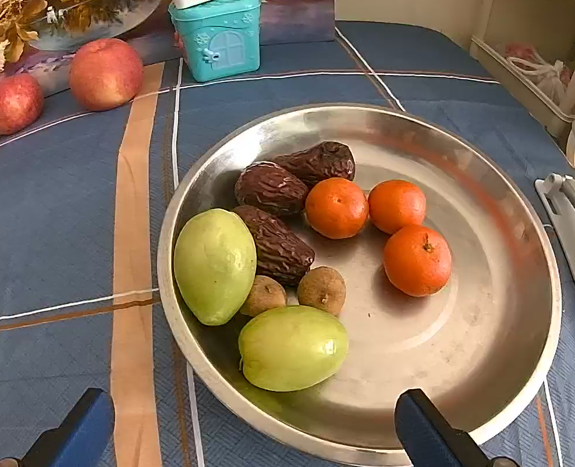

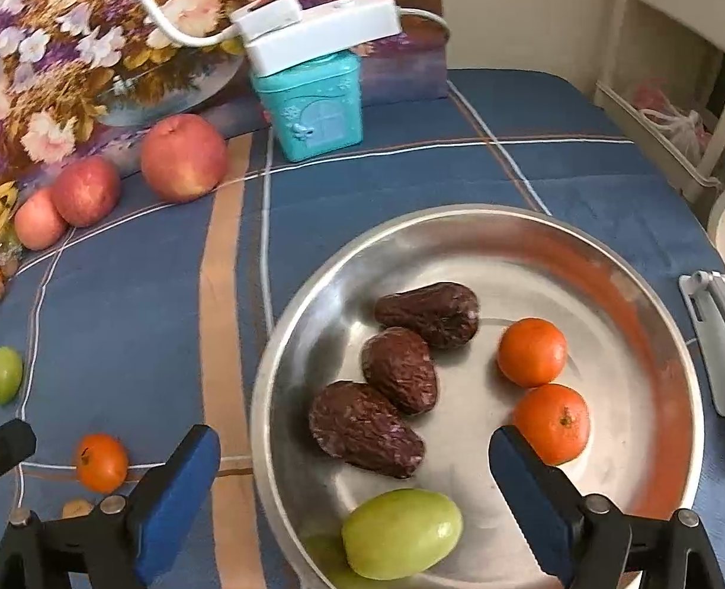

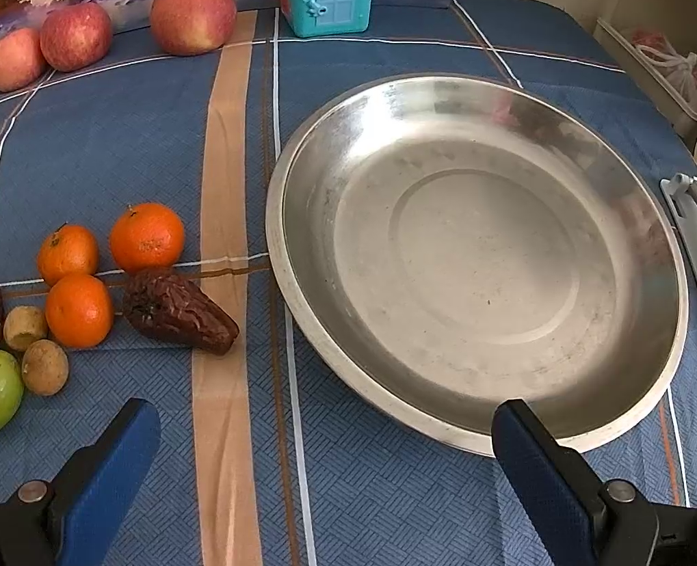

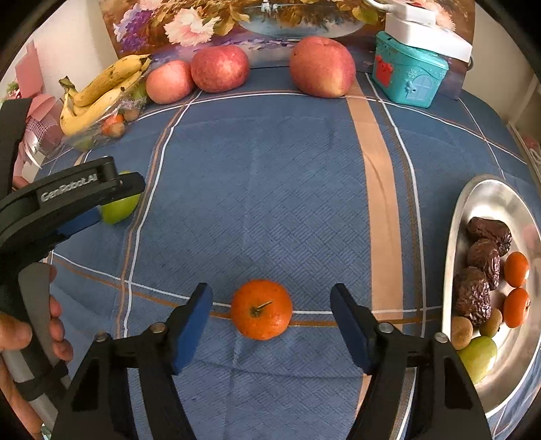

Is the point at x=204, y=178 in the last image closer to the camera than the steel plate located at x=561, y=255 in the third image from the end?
Yes.
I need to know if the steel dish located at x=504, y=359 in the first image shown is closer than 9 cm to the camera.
No.
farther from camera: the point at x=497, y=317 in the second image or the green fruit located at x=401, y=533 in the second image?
The point at x=497, y=317 in the second image.
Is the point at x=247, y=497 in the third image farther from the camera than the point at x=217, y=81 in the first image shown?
No.
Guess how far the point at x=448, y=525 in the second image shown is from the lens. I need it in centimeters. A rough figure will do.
12 cm.
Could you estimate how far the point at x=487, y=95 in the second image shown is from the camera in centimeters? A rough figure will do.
33 cm.
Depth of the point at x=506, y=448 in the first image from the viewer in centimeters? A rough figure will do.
14 cm.
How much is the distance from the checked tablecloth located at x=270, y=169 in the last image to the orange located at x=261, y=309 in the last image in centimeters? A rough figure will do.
10 cm.
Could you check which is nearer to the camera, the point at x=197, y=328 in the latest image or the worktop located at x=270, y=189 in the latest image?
The point at x=197, y=328 in the latest image.
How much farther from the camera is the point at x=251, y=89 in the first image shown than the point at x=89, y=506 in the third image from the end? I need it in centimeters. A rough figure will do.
17 cm.
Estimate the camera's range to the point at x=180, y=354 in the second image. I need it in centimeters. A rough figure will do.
20 cm.
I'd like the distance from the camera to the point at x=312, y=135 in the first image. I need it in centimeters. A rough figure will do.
24 cm.
